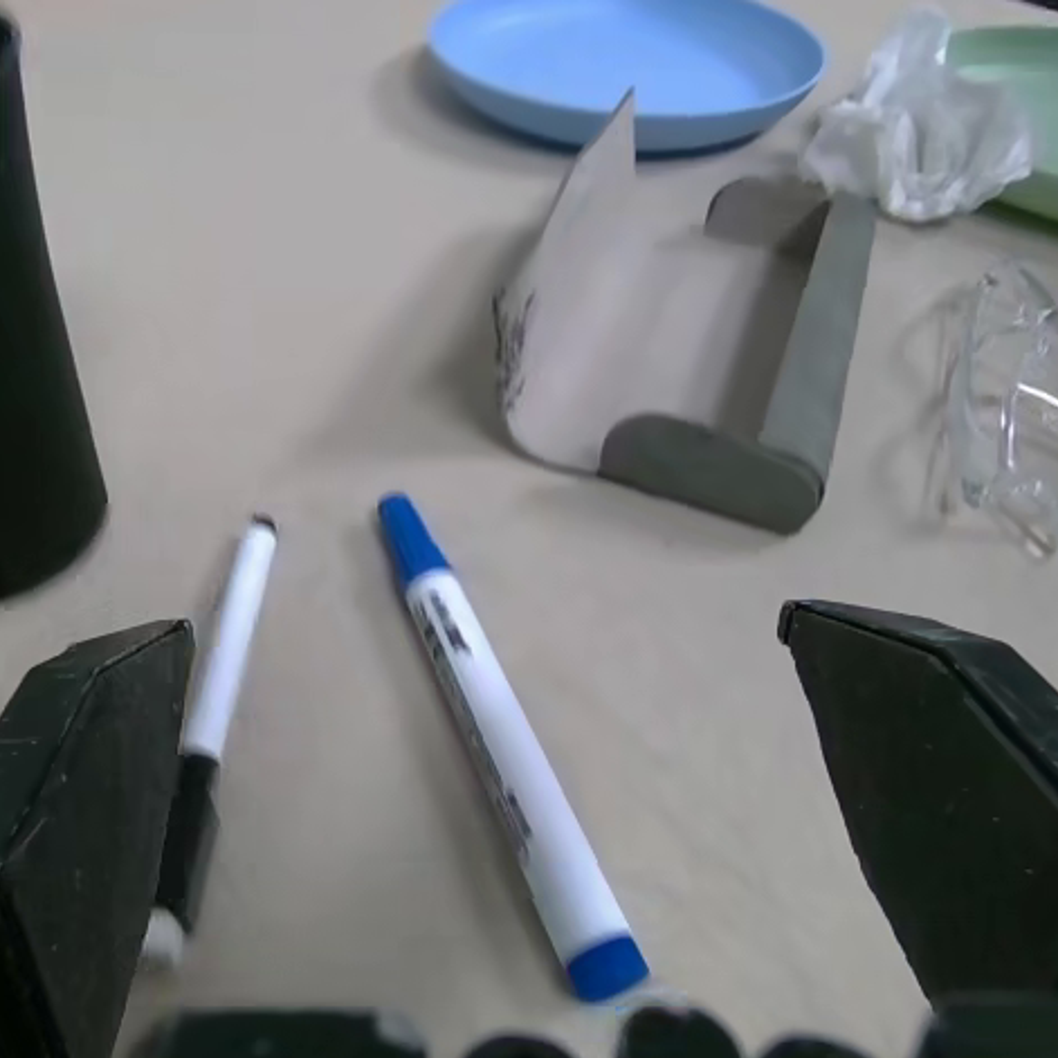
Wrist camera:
Operator: Tell which is farther away: the white tissue at pixel 926,140 or the marker at pixel 587,926.
A: the white tissue
B: the marker
Robot: A: the white tissue
Operator: the depth at the light blue plate at pixel 717,68?
A: 27.0 centimetres
B: 84.0 centimetres
C: 57.5 centimetres
D: 39.4 centimetres
Robot: D: 39.4 centimetres
Operator: Give me the width of the marker at pixel 587,926, please. (Unit: centimeters)
Robot: 1.1 centimetres.
Operator: How far is the marker at pixel 587,926 located from the white tissue at pixel 926,140?
A: 144.7 centimetres
B: 31.6 centimetres
C: 14.8 centimetres
D: 67.7 centimetres
Robot: B: 31.6 centimetres
